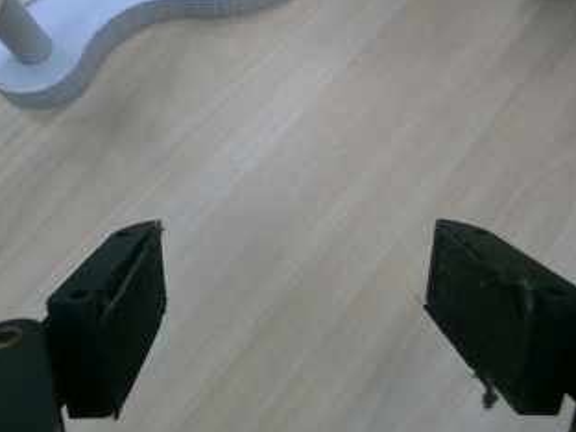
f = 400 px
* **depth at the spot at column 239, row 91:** 22.1 centimetres
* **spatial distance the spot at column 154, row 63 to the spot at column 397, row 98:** 13.8 centimetres
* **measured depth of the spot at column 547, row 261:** 20.7 centimetres
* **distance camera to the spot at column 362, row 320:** 19.4 centimetres
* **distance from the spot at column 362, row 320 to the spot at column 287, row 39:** 16.1 centimetres
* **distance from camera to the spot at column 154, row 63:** 22.3 centimetres
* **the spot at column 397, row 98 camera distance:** 22.5 centimetres
